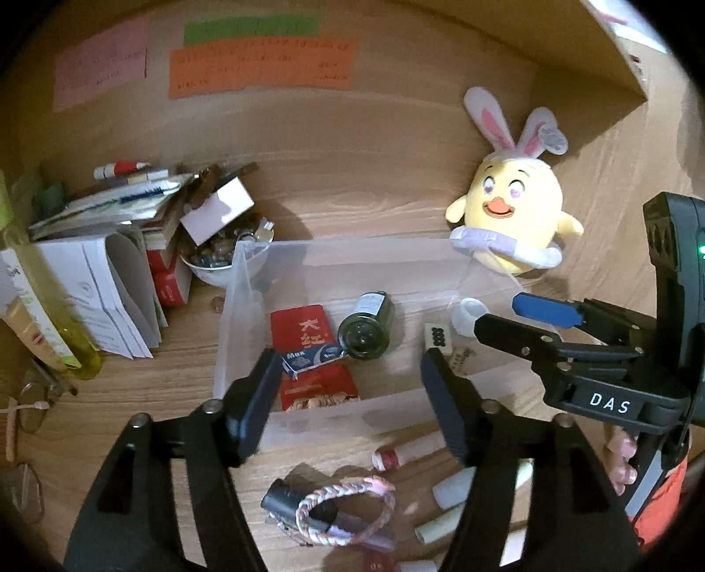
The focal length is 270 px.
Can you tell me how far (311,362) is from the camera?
0.19 meters

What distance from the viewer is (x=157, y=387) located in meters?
0.18

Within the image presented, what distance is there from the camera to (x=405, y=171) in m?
0.35

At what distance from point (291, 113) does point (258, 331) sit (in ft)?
0.78

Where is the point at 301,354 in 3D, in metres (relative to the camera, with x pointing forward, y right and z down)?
(0.201, -0.039, 0.054)

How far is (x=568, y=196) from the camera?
0.987 feet

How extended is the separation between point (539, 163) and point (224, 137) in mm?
401

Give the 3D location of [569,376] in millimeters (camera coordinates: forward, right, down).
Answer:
(79, 89, 38)

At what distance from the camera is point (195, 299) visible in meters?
0.27

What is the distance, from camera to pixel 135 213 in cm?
14.9

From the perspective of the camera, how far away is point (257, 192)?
0.30m

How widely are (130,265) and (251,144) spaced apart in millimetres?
187

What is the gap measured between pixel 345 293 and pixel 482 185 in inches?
9.70

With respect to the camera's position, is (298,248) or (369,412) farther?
(298,248)

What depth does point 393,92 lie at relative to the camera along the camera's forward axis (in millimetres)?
271

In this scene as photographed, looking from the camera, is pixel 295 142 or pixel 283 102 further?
pixel 295 142

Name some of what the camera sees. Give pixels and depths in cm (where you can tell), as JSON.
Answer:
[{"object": "red packet", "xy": [304, 334], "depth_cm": 23.9}, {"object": "lip balm", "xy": [396, 453], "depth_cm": 16.0}, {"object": "green bottle", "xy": [368, 328], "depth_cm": 20.2}, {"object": "small blue box", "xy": [308, 359], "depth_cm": 19.7}, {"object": "braided bracelet", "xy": [344, 510]}, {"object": "yellow bunny plush", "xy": [513, 229], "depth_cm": 29.6}]

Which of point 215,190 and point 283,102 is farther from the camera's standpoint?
point 283,102
